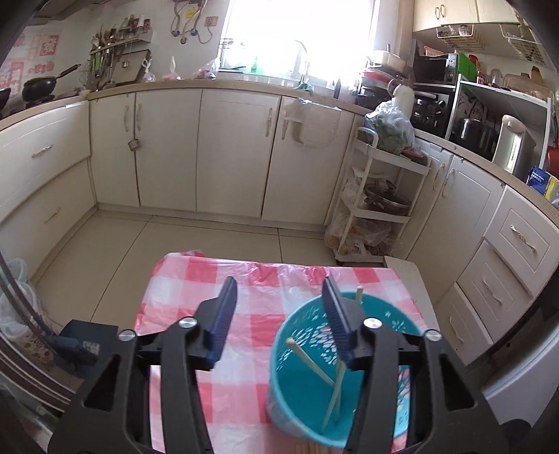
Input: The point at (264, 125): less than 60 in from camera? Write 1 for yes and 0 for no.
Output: 1
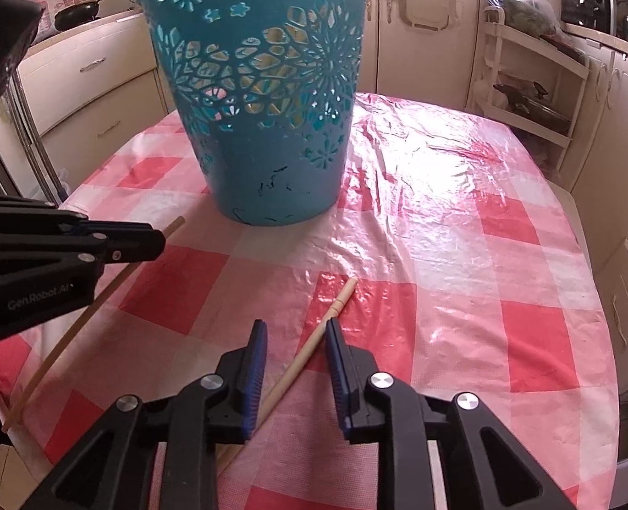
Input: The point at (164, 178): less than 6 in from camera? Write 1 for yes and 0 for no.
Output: 0
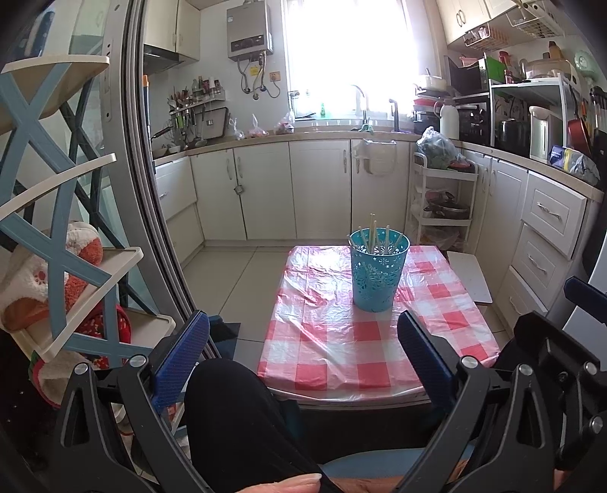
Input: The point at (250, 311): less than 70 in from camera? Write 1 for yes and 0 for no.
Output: 1
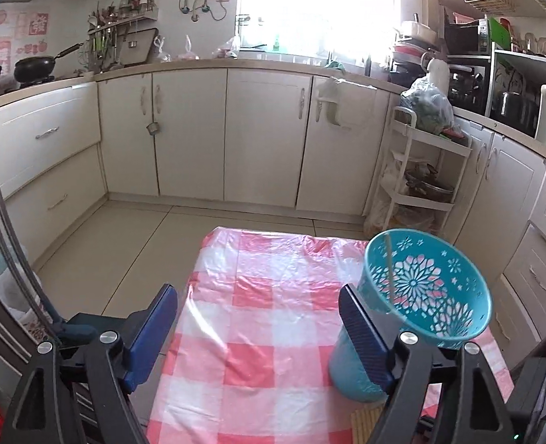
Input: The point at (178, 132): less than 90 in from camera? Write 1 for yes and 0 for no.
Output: 1
